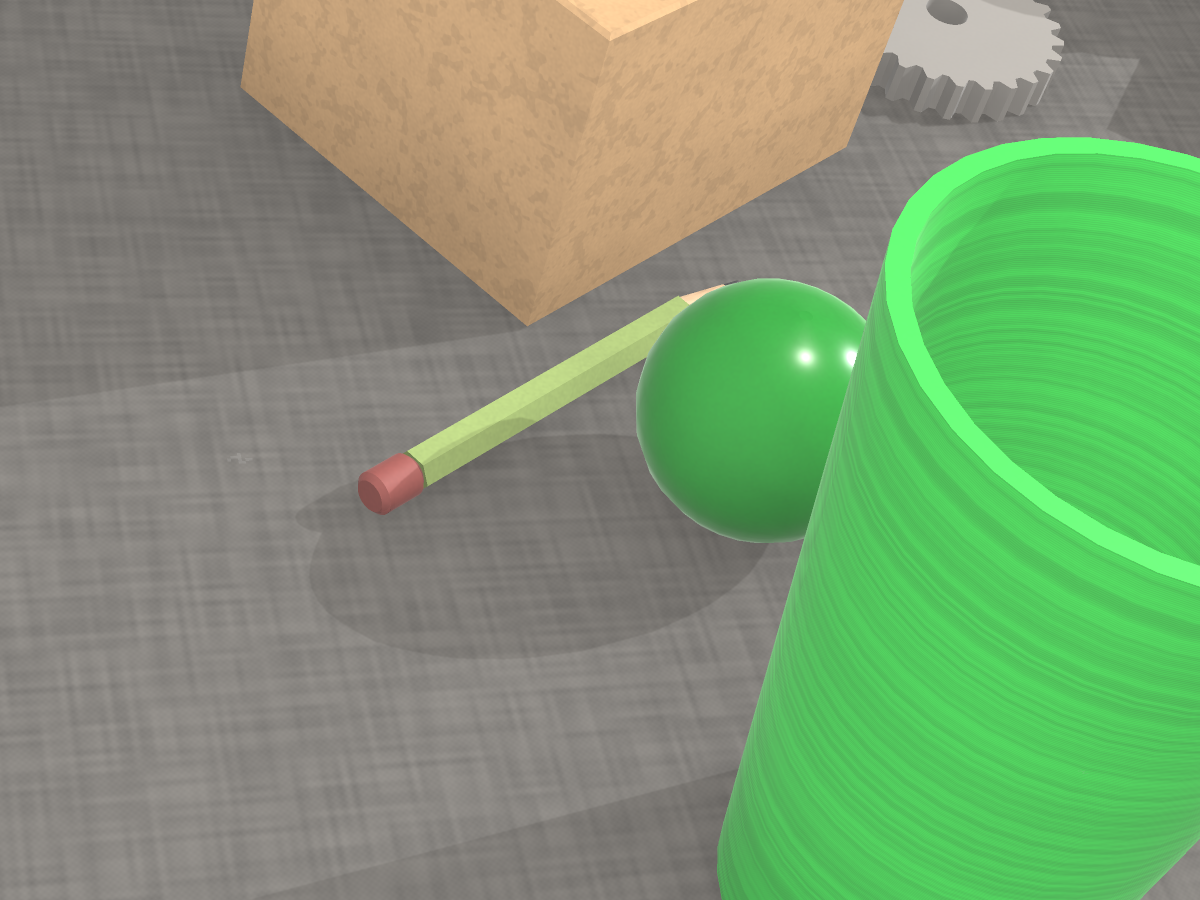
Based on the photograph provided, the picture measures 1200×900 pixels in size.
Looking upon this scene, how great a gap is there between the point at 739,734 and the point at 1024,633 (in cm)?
10.9

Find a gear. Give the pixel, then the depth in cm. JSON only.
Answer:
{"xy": [970, 56], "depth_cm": 48.4}

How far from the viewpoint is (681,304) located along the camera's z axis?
411 mm

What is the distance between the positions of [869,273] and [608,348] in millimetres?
67

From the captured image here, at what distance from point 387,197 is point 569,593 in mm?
91

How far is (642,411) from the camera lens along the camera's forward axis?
0.369m

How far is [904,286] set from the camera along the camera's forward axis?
0.259m

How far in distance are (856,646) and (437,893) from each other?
0.081m

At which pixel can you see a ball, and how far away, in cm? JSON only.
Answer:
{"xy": [747, 405], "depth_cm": 35.4}

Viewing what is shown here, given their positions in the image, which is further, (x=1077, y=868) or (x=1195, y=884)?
(x=1195, y=884)

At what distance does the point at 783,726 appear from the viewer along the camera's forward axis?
0.301m

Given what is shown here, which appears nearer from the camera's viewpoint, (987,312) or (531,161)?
(987,312)

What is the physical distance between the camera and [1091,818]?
272 millimetres

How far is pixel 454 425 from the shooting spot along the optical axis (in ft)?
1.237

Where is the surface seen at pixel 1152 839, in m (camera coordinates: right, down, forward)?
(0.067, 0.047, 0.279)

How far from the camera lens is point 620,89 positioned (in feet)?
1.235

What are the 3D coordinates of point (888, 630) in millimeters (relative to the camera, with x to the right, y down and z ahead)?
(33, 21, 269)

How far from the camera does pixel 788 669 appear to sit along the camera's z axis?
0.298m

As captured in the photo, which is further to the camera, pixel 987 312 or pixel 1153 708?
pixel 987 312
